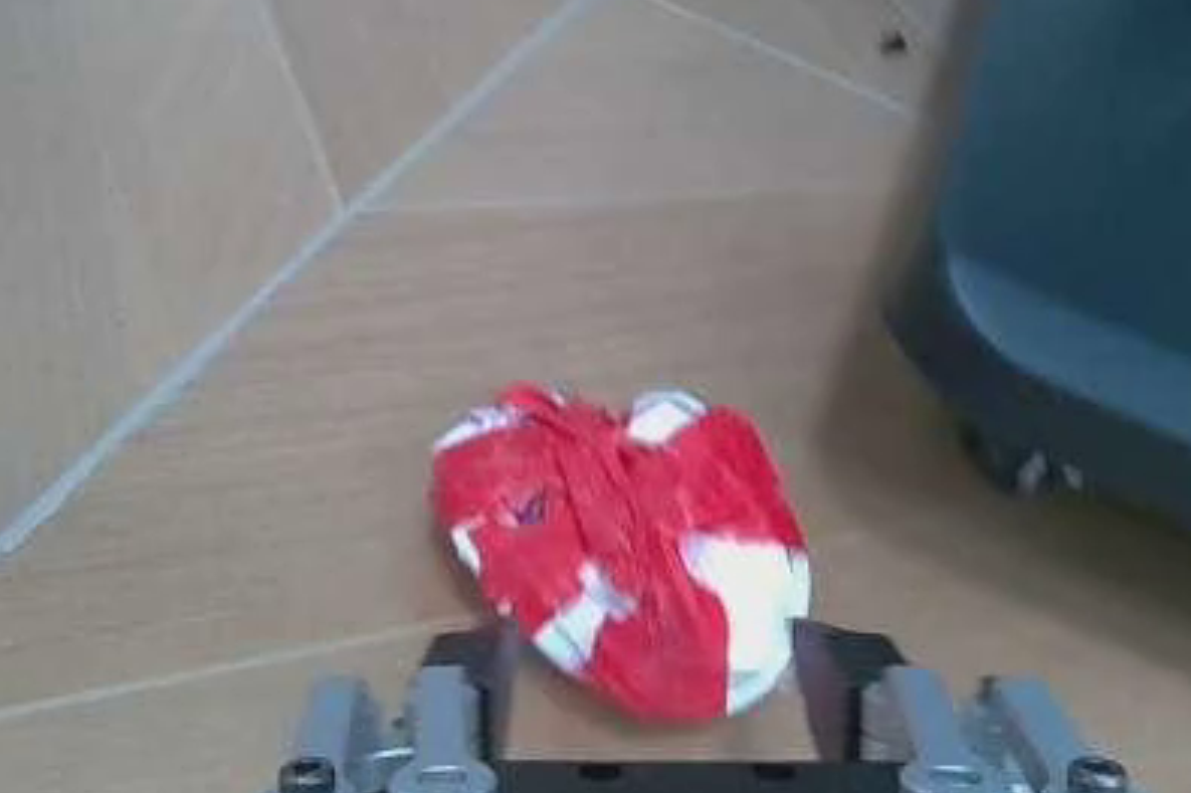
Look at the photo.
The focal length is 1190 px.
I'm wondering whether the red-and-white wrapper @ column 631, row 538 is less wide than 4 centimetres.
nope
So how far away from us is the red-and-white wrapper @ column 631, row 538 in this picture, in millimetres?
246
